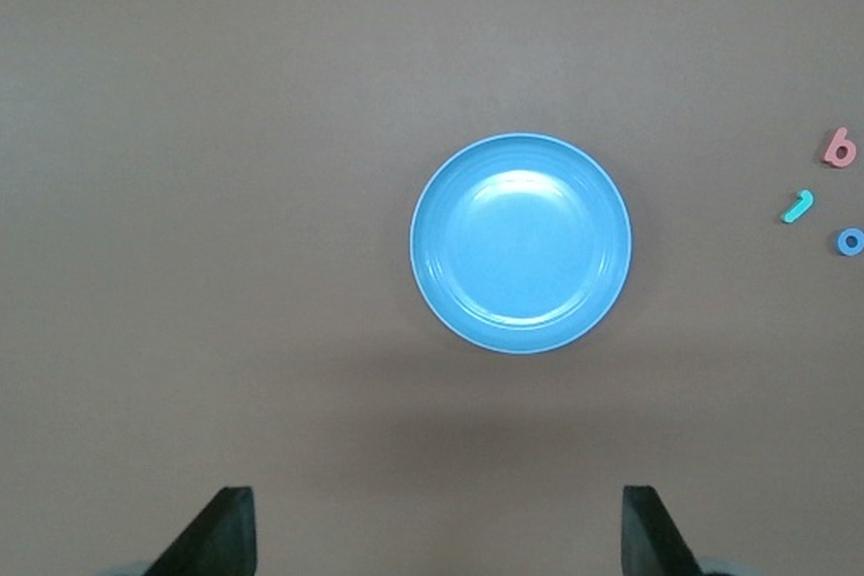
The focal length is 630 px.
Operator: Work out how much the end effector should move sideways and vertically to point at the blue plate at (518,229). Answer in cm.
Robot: 4.5 cm right, then 5.8 cm up.
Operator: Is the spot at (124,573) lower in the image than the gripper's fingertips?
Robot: Yes.
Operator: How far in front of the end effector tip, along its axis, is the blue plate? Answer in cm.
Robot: Roughly 41.5 cm.
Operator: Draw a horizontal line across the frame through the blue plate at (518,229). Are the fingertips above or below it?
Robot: Below.
